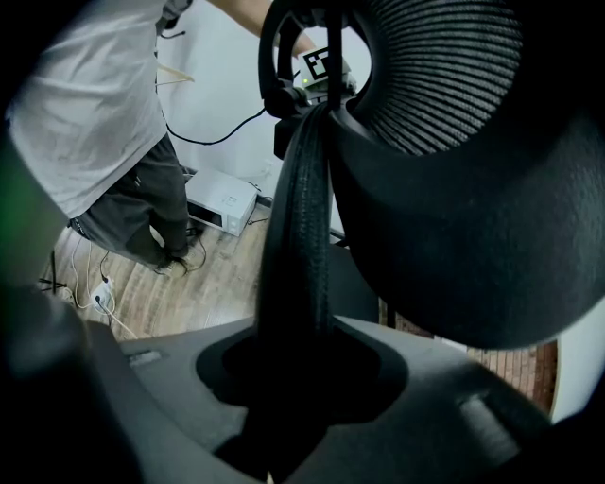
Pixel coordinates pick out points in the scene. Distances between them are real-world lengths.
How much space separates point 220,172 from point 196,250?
620mm

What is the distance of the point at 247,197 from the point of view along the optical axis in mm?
951

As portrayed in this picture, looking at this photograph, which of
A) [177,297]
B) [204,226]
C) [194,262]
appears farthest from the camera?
[204,226]

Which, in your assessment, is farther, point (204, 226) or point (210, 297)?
point (204, 226)

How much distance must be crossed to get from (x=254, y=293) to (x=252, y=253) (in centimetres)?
30.9

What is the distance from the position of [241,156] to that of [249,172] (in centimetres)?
14.2

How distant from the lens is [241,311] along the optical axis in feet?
2.914

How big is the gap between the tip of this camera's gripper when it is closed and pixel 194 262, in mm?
1099

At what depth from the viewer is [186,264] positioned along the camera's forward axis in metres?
0.850

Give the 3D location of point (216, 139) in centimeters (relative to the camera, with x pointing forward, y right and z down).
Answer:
(79.7, -61.4, -71.7)

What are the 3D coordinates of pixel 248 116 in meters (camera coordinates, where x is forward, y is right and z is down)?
(0.675, -0.330, -0.751)

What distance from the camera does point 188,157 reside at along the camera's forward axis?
90.9cm

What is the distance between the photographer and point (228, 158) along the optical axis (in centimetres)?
92.8

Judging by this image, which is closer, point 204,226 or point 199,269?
point 199,269

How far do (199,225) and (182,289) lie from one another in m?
0.508

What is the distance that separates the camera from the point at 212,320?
2.566 ft

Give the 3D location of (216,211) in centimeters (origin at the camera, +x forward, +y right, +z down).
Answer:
(83.0, -55.8, -18.8)

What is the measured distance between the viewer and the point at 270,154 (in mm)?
897

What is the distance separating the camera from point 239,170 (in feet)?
3.338

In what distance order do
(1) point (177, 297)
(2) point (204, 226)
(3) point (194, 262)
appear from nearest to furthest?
(1) point (177, 297)
(3) point (194, 262)
(2) point (204, 226)

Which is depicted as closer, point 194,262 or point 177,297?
point 177,297

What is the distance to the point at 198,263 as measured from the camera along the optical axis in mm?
893

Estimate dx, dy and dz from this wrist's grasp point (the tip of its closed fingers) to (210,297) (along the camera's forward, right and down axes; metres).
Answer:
(0.733, -0.622, 0.335)

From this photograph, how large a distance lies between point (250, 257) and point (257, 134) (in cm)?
88.1

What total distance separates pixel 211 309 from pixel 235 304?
17.1 centimetres

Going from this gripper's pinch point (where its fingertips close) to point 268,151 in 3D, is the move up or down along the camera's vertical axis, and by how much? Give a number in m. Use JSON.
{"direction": "up", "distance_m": 0.666}
